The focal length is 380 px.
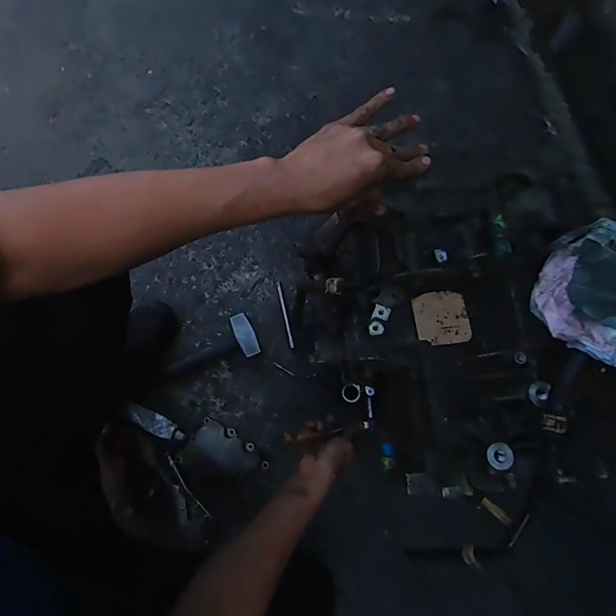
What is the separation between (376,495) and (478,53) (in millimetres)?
1072

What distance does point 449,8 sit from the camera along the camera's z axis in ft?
3.425

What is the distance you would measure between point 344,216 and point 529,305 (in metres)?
0.231

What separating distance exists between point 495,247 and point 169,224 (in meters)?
0.345

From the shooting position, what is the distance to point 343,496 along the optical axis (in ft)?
2.598

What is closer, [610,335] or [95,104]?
[610,335]

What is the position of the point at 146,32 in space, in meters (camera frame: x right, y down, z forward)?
(-0.426, -0.722, 0.999)

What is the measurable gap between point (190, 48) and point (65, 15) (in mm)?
362

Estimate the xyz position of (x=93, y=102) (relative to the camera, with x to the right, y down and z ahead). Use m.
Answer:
(-0.538, -0.511, 0.936)

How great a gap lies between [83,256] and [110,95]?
884mm

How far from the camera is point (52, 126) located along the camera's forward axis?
91.9 cm

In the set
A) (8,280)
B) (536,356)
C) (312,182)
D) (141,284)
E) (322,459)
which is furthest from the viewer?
(141,284)

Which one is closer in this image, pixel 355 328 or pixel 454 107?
pixel 355 328

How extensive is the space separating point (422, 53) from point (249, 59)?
43.9 centimetres

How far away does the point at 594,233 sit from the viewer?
423mm

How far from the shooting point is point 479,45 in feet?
3.310

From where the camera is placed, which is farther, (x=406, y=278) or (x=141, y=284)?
(x=141, y=284)

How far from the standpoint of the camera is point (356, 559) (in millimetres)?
753

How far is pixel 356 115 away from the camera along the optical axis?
392 mm

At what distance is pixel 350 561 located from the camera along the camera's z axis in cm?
76.0

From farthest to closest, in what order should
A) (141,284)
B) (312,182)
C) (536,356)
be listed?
(141,284), (536,356), (312,182)

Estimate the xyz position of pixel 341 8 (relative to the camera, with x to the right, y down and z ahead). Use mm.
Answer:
(84, -785, 1030)

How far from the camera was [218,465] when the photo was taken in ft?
2.217
